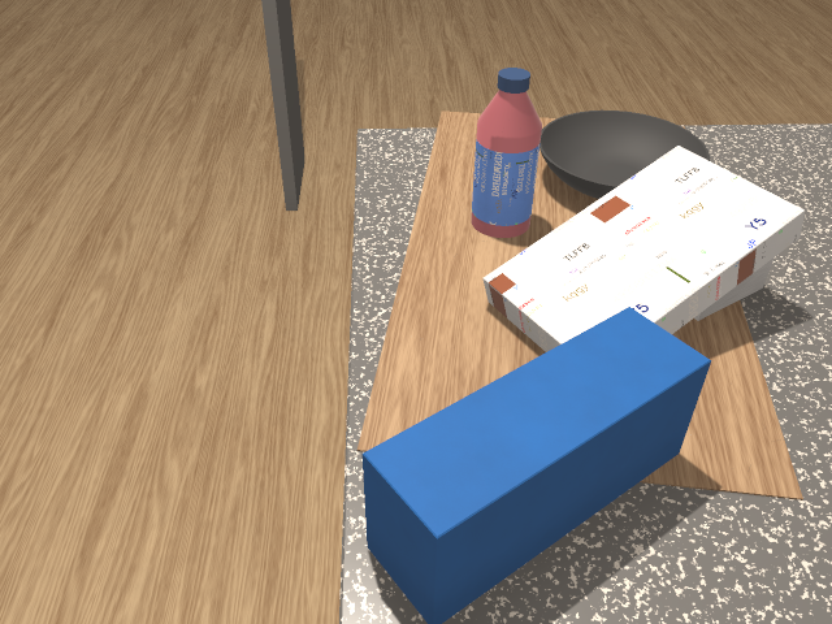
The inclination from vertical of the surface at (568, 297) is 74°.
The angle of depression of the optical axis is 39°.
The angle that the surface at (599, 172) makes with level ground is 0°.
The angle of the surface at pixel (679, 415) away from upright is 0°.
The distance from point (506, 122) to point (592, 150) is 10 inches.
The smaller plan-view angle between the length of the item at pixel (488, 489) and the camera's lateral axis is 37°.
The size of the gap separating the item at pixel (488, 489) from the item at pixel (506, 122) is 9 inches.
